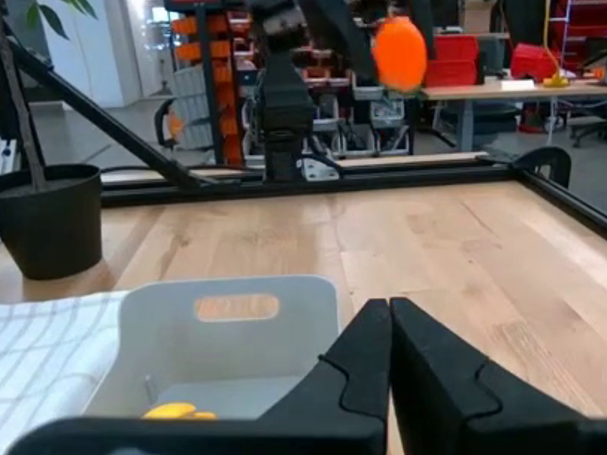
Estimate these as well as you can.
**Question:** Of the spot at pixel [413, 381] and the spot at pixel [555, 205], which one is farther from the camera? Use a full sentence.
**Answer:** Of the two, the spot at pixel [555, 205] and the spot at pixel [413, 381], the farther is the spot at pixel [555, 205].

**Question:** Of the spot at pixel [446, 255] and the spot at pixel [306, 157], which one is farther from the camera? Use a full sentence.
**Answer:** Of the two, the spot at pixel [306, 157] and the spot at pixel [446, 255], the farther is the spot at pixel [306, 157].

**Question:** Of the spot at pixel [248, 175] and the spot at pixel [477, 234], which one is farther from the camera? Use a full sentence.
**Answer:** Of the two, the spot at pixel [477, 234] and the spot at pixel [248, 175], the farther is the spot at pixel [248, 175].

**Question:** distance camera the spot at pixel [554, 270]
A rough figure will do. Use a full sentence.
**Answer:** The camera's distance to the spot at pixel [554, 270] comes out to 45 centimetres.

